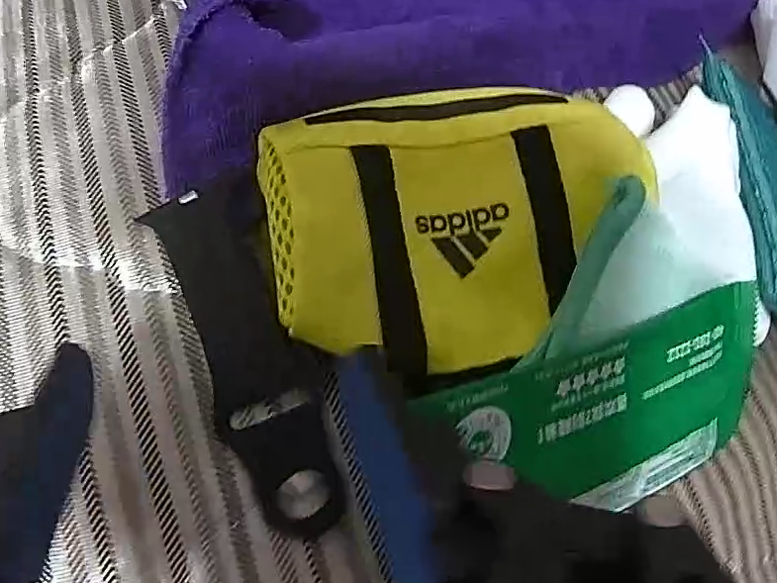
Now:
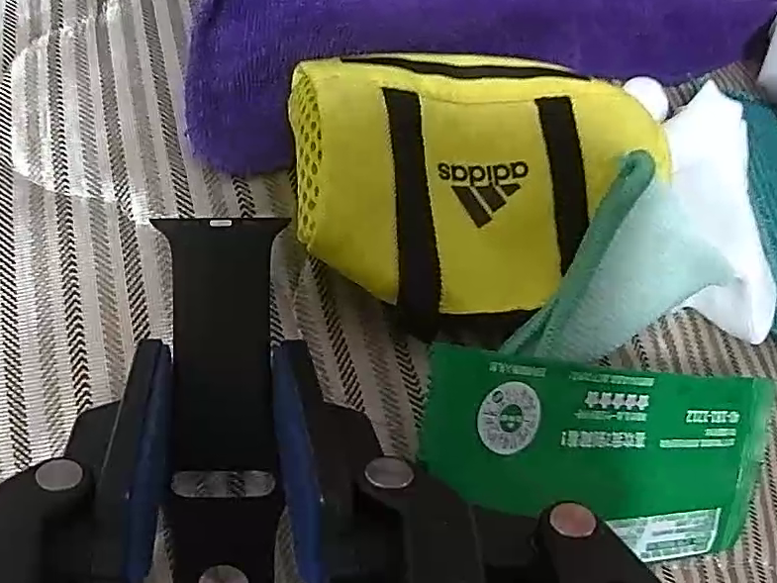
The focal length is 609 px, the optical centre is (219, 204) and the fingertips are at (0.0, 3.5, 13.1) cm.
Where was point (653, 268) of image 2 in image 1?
[645, 294]
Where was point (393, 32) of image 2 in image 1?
[364, 75]
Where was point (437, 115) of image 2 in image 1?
[409, 165]
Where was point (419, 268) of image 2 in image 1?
[403, 332]
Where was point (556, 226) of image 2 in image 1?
[541, 266]
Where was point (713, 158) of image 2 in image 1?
[700, 164]
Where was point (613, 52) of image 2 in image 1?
[594, 64]
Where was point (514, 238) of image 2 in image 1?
[498, 284]
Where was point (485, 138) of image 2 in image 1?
[462, 182]
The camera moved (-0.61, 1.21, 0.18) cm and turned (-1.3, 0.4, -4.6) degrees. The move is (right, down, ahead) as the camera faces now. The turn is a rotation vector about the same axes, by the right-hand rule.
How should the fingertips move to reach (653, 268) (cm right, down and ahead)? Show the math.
In image 1: (645, 294)
Lens distortion: too large to triangulate
Depth ≈ 12.5 cm
Right of the camera ≈ 11.0 cm
Down from the camera ≈ 1.6 cm
Offset = (right, down, depth) − fingertips = (11.0, 1.6, 12.5) − (0.0, 3.5, 13.1) = (11.0, -1.9, -0.6) cm
Would closing now pinch that exact spot? no
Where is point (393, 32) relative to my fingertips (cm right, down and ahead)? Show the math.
In image 1: (364, 75)
Lens distortion: too large to triangulate
Depth ≈ 15.7 cm
Right of the camera ≈ 4.8 cm
Down from the camera ≈ -4.7 cm
Offset = (right, down, depth) − fingertips = (4.8, -4.7, 15.7) − (0.0, 3.5, 13.1) = (4.8, -8.2, 2.6) cm
Would closing now pinch that exact spot? no
